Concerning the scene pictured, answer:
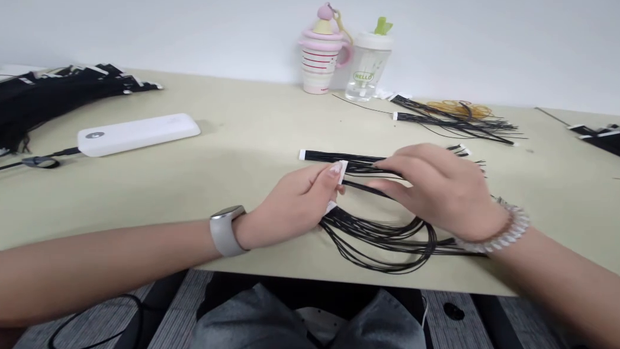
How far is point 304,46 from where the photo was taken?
0.417 m

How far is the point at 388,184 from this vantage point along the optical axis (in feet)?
0.594

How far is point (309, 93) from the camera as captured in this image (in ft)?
1.710

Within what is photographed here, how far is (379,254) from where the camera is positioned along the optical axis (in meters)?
0.214

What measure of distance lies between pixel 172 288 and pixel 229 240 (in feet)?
0.820

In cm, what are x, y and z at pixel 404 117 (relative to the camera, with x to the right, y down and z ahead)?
(22.5, -18.0, 43.4)

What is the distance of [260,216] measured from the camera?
6.72 inches

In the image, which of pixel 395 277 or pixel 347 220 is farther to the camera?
pixel 395 277

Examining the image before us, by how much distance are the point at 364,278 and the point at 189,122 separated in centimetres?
40.0

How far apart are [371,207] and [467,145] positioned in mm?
291

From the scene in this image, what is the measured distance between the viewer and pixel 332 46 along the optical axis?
39.9 cm

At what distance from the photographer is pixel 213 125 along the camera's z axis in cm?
38.7

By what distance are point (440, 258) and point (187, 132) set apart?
438 millimetres

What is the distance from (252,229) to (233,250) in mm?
31

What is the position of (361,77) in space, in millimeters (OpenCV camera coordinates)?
(124, -309, 432)

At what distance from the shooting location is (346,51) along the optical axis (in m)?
0.456

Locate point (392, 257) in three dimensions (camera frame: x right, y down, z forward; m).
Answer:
(0.089, 0.118, 0.213)

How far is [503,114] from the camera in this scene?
487 mm

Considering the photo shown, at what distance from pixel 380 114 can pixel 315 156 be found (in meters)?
0.259

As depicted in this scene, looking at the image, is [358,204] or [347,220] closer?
[347,220]
